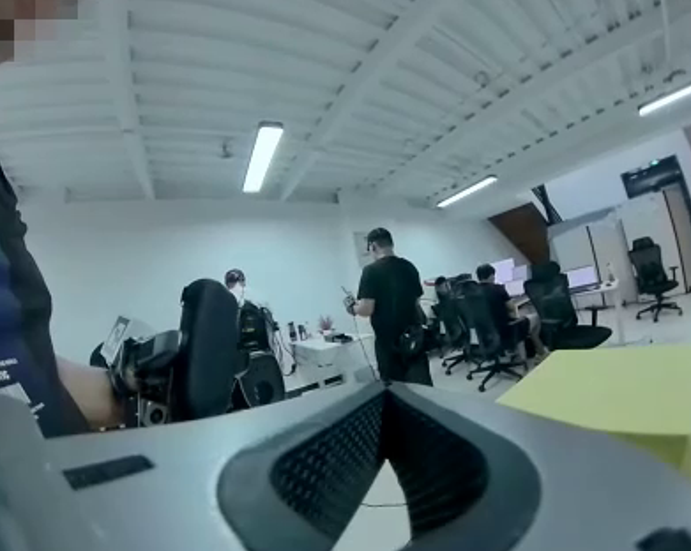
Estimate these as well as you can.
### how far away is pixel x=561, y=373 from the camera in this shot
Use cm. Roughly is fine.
79 cm

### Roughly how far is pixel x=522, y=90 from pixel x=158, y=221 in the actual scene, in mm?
4334 mm

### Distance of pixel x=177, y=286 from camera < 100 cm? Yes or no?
no

